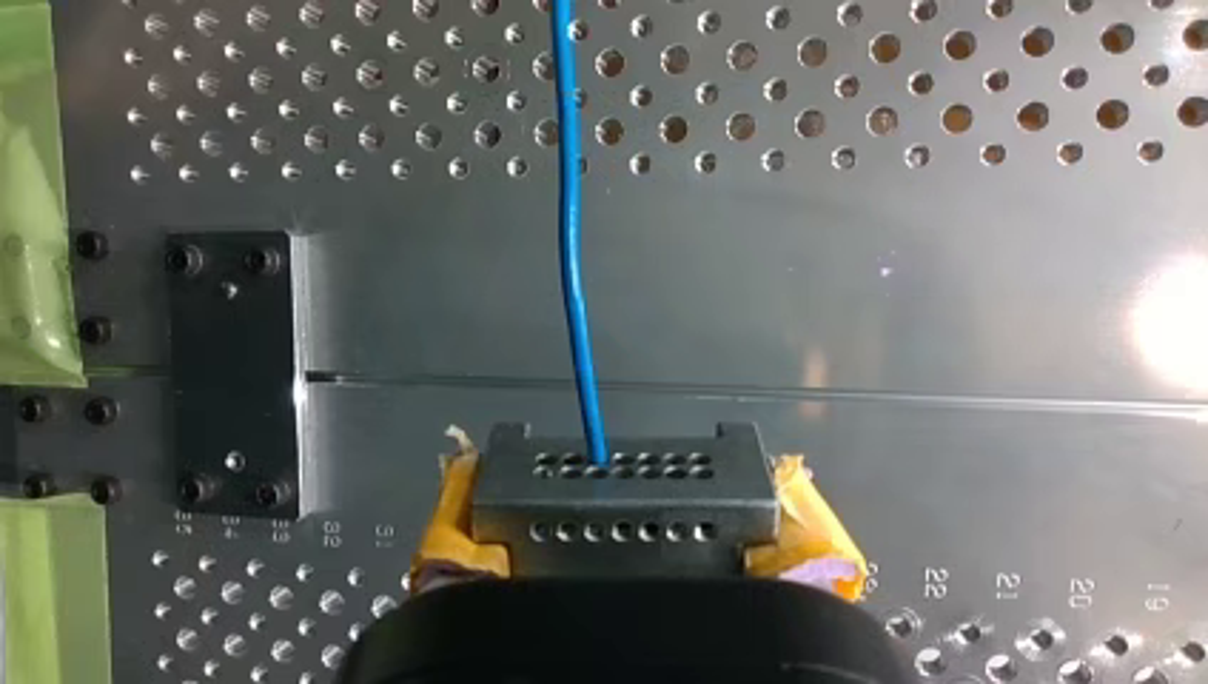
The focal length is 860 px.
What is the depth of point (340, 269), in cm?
29.0
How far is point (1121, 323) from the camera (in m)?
0.239
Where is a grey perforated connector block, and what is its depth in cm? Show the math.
Location: (656, 514)
Edges: (474, 500), (776, 500)
Apparent size = 776 − 474 = 302 px
True size ≈ 4.0 cm
Distance = focal length × true size / apparent size = 860 × 4.0 / 302 = 11.4 cm
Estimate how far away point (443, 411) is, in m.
0.288
